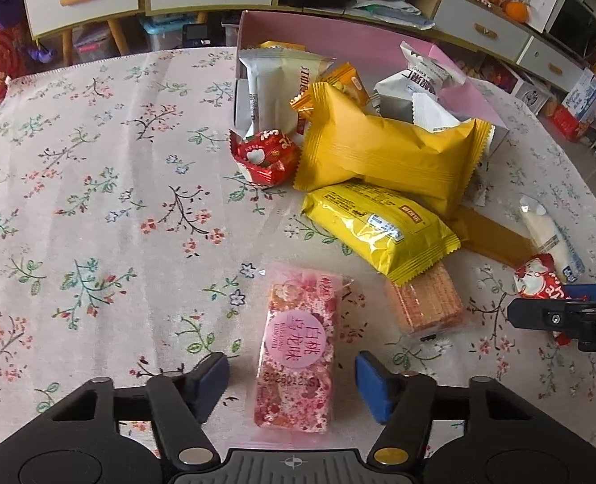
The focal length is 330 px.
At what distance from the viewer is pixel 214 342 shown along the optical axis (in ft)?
0.534

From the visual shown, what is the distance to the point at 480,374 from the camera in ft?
0.549

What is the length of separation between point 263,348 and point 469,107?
338 millimetres

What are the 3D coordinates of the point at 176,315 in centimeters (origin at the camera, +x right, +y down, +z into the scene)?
(-6.6, 3.9, 16.7)

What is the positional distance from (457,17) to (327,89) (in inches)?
45.55

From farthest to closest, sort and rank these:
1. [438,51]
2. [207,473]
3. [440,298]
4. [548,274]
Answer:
[438,51]
[548,274]
[440,298]
[207,473]

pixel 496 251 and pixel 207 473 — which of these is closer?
pixel 207 473

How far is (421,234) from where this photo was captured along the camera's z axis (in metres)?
0.179

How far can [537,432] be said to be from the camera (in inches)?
2.11

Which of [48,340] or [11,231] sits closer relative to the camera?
[48,340]

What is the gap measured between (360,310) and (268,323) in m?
0.066

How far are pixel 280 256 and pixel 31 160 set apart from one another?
23.7cm

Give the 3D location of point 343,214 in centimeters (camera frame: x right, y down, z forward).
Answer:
(2.7, -1.6, 19.2)

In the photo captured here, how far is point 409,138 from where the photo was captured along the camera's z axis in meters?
0.180

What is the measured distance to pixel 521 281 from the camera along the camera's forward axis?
0.666 ft

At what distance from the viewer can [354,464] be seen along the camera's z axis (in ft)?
0.177

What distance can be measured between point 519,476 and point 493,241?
21.3 cm

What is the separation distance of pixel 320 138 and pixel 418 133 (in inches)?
2.43

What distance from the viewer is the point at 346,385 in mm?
159

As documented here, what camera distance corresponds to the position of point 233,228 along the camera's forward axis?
204 millimetres

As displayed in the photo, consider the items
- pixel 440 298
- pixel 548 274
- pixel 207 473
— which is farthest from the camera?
pixel 548 274

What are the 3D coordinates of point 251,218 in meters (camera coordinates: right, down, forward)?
(-0.029, -0.015, 0.211)

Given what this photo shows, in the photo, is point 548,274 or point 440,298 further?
point 548,274
